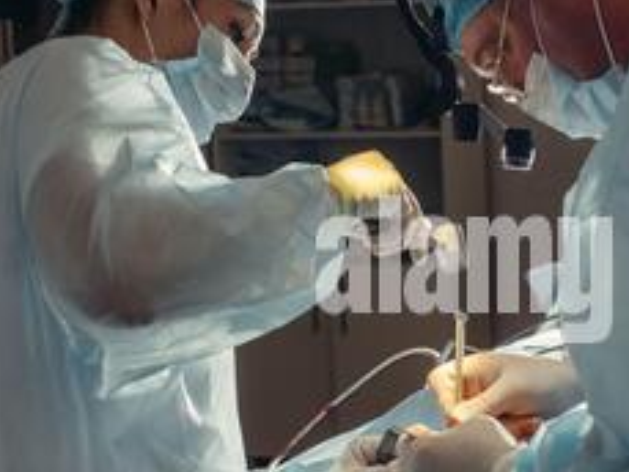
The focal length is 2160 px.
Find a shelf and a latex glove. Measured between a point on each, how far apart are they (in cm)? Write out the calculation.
Shelf: pixel (328, 135), depth ≈ 418.8 cm
Latex glove: pixel (506, 391), depth ≈ 196.5 cm
Difference in the image plane ≈ 50.5 cm
Depth difference = 418.8 − 196.5 = 222.3 cm
Straight-line distance = √(difference in the image plane² + depth difference²) = √(50.5² + 222.3²) = 228.0 cm
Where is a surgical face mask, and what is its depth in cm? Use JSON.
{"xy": [569, 91], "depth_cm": 191.3}
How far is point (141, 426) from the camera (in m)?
1.896
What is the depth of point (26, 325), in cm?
183.5
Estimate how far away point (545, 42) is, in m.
1.849
